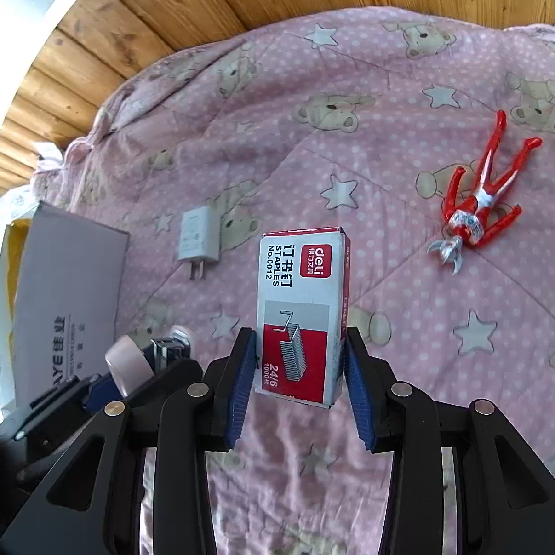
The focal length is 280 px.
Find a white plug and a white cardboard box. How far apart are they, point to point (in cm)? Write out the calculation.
White plug: at (198, 246), depth ≈ 21.0 cm
White cardboard box: at (306, 265), depth ≈ 11.1 cm
Difference in the image plane ≈ 8.0 cm
Depth difference = 21.0 − 11.1 = 9.9 cm
Distance = √(difference in the image plane² + depth difference²) = √(8.0² + 9.9²) = 12.7 cm
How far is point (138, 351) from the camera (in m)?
0.110
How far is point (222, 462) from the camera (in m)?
0.183
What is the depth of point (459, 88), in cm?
16.6
